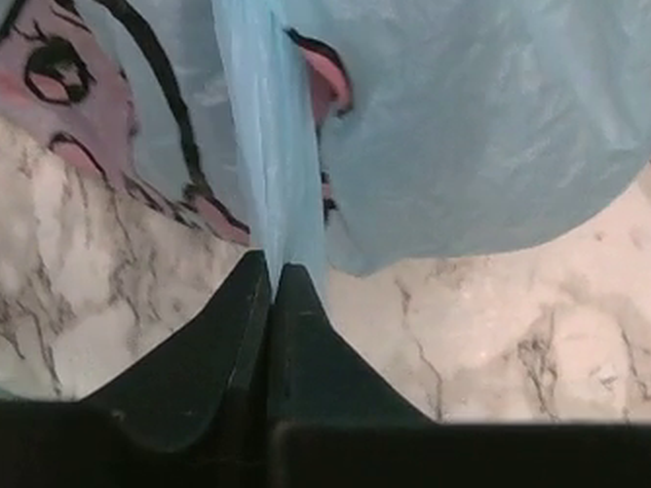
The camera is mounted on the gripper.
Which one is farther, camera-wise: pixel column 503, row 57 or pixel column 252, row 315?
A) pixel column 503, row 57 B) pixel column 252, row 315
A
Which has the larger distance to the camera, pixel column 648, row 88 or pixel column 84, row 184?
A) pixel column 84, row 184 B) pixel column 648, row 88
A
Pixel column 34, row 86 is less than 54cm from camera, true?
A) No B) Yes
B
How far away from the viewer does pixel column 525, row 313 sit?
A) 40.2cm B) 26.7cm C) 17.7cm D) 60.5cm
B
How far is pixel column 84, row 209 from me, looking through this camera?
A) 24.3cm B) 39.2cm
A
